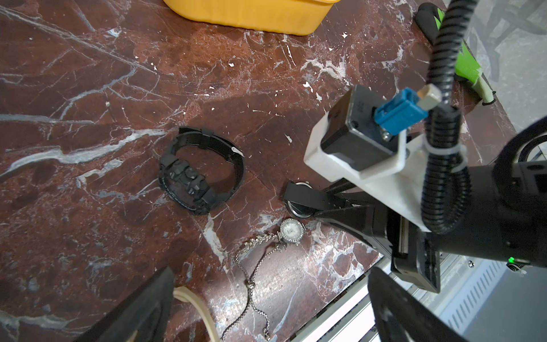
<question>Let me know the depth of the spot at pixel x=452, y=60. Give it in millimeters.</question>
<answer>Around 77mm.</answer>
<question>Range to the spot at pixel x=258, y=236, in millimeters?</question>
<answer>Around 196mm.</answer>
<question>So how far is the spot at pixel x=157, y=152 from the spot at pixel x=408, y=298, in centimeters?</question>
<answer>Around 21.3cm.</answer>
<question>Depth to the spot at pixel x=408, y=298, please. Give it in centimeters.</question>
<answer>Around 7.2cm.</answer>
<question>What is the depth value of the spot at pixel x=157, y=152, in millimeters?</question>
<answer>Around 191mm.</answer>
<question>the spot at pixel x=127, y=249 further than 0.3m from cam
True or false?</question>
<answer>False.</answer>
